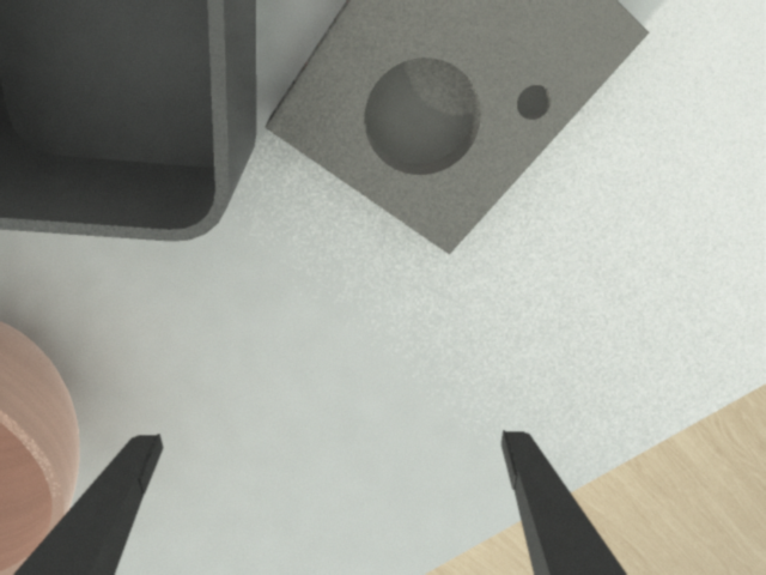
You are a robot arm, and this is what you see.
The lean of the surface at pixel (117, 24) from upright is 90°.
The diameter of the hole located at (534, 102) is 1.3 cm.
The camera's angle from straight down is 31°.
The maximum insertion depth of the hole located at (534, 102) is 0.7 cm.
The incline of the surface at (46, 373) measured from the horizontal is 65°.
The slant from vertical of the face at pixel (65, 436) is 10°.
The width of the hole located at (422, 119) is 4.4 cm.
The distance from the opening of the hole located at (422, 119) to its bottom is 1.4 cm.
